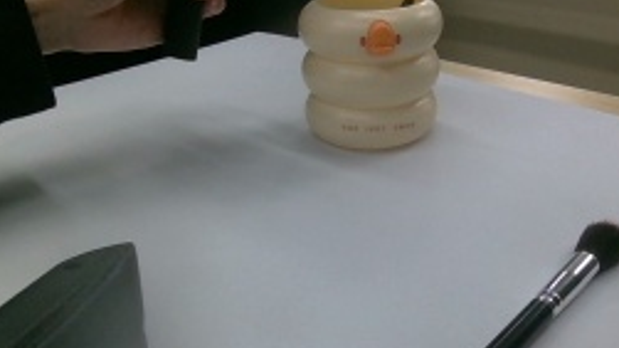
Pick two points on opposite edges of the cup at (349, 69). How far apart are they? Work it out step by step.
Physical span ≈ 9.7 cm
Opposite edges: (302, 69), (437, 69)
Apparent span = 437 - 302 = 135 px
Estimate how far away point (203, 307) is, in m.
0.259
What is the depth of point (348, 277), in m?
0.274
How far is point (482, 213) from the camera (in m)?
0.319
